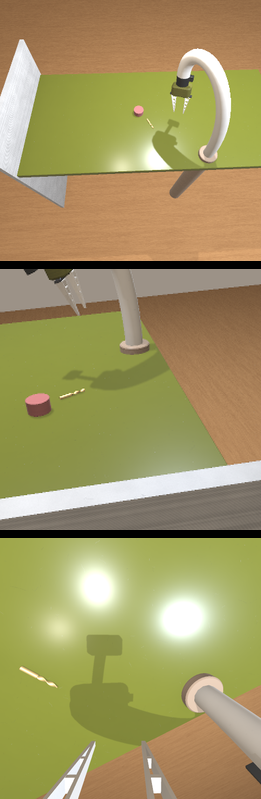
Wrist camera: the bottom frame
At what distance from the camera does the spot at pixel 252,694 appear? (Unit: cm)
Approximately 151.9 centimetres.
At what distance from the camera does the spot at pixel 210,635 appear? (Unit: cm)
Approximately 29.8 centimetres.
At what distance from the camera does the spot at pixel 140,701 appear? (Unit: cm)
Approximately 32.2 centimetres.
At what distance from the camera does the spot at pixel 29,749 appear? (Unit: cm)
Approximately 31.3 centimetres.
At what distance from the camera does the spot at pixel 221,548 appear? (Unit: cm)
Approximately 24.7 centimetres.
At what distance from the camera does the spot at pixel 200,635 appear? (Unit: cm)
Approximately 29.4 centimetres.
